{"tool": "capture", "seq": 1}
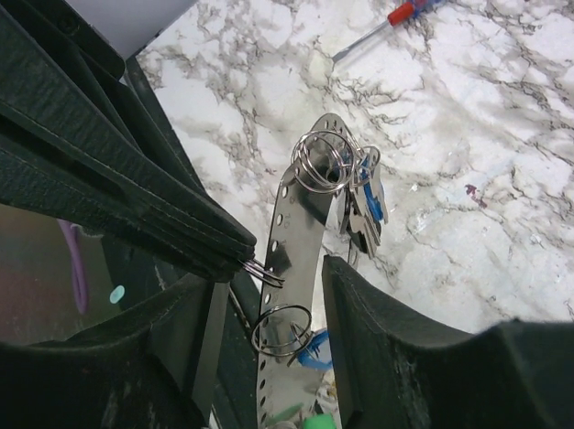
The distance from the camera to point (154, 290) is 0.400 m.
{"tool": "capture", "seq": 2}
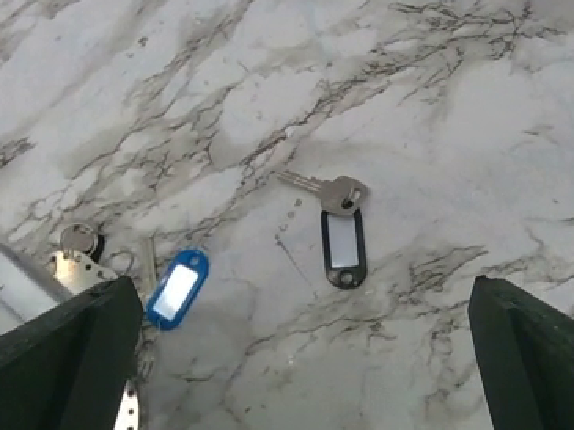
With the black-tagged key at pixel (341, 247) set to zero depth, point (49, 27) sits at 0.134 m.
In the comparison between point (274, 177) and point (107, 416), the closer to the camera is point (107, 416).
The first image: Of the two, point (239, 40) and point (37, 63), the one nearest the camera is point (37, 63).
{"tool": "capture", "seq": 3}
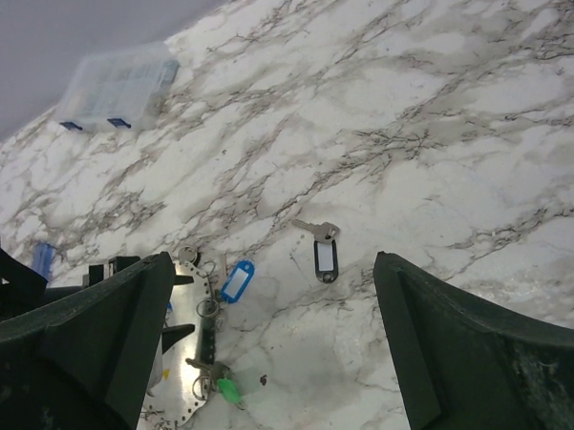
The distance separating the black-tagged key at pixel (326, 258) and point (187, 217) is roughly 0.195 m.
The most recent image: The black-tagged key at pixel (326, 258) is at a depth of 0.366 m.
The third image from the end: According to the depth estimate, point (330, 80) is 0.408 m from the camera.
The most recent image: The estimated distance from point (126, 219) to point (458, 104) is 0.434 m.
